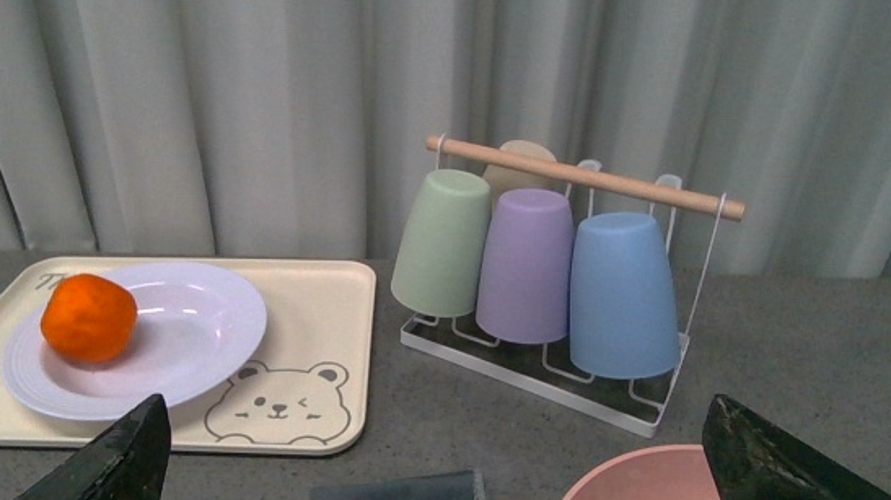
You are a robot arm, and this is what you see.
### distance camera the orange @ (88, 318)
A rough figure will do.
54 centimetres.

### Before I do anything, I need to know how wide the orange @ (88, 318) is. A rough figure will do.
7 centimetres.

